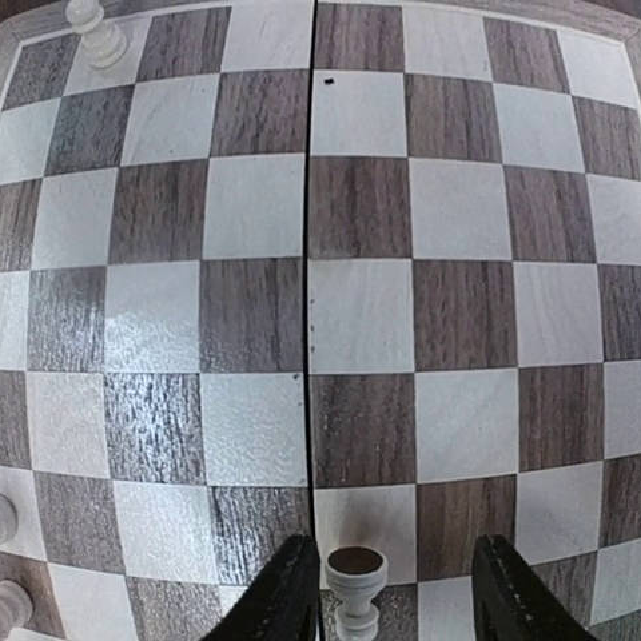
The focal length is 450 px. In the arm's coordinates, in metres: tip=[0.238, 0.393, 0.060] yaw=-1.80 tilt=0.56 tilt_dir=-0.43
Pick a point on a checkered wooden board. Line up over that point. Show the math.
Checkered wooden board: at (413, 287)
Going straight down, the gripper lands at: (384, 528)
Error right in the image: about 0.008 m
Error up in the image: about 0.066 m
Image right, in the arm's axes = (cos(yaw), sin(yaw)) = (cos(-1.80), sin(-1.80)) = (-0.227, -0.974)
Image up, in the arm's axes = (-sin(yaw), cos(yaw)) = (0.974, -0.227)
Move = error right * image right + error up * image up = 0.008 * (-0.227, -0.974) + 0.066 * (0.974, -0.227) = (0.062, -0.023) m
Goal = tip + move = (0.238, 0.393) + (0.062, -0.023) = (0.300, 0.370) m
Distance to move = sqrt(0.062^2 + (-0.023)^2) = 0.066 m
Already lined up (within 0.02 m)? 0.066 >= 0.02, so no
